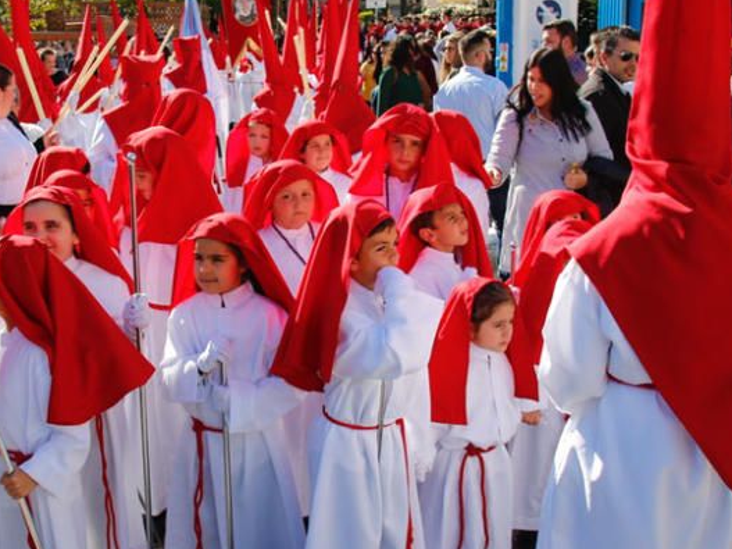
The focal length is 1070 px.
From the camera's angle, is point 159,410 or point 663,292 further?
point 159,410

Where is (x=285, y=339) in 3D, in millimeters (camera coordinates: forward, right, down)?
(3702, -280, 225)

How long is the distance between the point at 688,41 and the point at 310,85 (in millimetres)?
8365

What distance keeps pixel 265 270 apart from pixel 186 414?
729mm

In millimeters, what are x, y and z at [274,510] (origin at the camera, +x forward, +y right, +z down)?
(4013, -344, 881)

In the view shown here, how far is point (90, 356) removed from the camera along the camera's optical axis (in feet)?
11.4

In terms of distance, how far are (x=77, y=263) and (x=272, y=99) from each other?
566cm

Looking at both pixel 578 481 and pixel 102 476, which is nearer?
pixel 578 481

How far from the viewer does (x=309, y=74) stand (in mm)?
11286

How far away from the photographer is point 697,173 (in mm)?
2743

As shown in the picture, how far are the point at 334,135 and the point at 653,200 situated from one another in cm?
393

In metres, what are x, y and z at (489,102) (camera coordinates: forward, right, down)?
(8.74, 0.99, -1.39)

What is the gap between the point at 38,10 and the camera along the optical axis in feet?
74.3

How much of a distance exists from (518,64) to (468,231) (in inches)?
333

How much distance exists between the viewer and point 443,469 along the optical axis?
407 cm

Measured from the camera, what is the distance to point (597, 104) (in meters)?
6.74

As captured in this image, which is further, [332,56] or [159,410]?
[332,56]

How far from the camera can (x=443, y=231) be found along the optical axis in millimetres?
4399

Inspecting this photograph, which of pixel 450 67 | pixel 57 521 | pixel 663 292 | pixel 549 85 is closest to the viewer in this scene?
pixel 663 292

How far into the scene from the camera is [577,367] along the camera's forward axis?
2.88 metres

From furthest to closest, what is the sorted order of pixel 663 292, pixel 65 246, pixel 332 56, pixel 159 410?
1. pixel 332 56
2. pixel 159 410
3. pixel 65 246
4. pixel 663 292

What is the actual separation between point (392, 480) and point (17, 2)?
5.61 metres

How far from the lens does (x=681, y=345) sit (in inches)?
109
